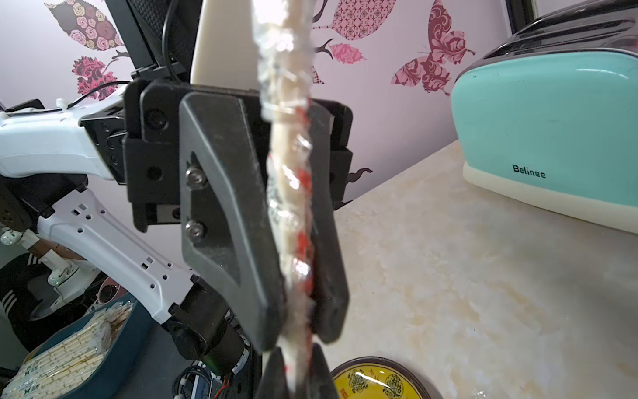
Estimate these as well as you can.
In camera coordinates, point <530, 37> has a depth of 39.2 centimetres.
From the viewpoint of this photo, point <59, 137> is 24.0 centimetres away.
The camera is separated from point <598, 222> by 36.0 centimetres.
As for point <597, 305> and point <163, 128>, the farther away is point <597, 305>.
Seen from the camera, of point <446, 272> and point <456, 206> the further one is point <456, 206>.
